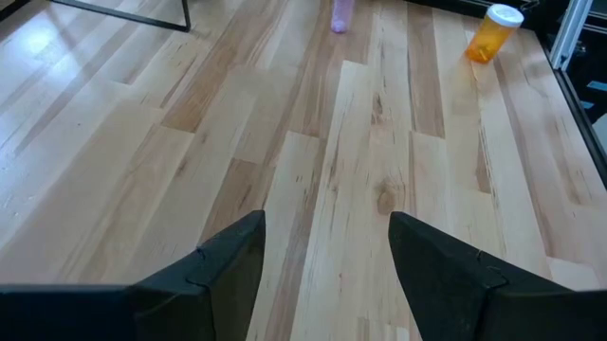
Which direction and how far sideways to align the fingertips with the orange bottle (centimeters)?
Answer:
Roughly 25.0 centimetres right.
So how far away from us is the orange bottle in this picture (centimeters)?
Answer:
It's roughly 40.1 centimetres from the lens.
Seen from my wrist camera, is the orange bottle above or below my line, and how far (centimeters)?
Answer:
10.9 centimetres up relative to the gripper axis.
